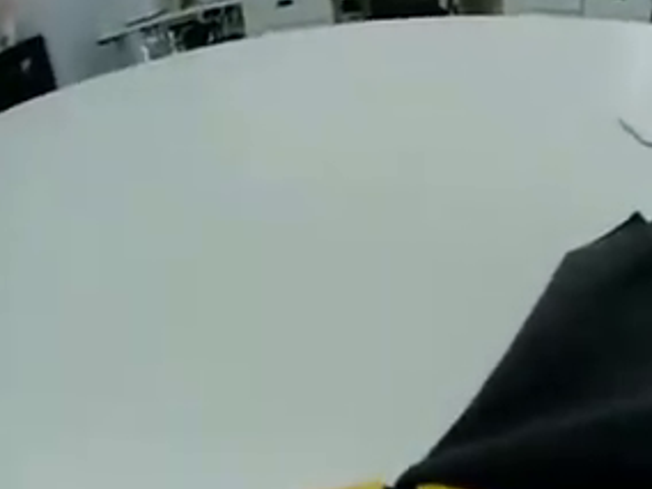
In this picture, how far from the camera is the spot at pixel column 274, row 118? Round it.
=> 45 cm
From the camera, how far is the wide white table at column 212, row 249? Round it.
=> 28 cm
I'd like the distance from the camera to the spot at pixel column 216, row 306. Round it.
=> 24 cm
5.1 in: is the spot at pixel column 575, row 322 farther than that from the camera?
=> yes
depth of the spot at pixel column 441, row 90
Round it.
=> 46 cm
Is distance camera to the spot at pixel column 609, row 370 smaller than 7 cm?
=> no
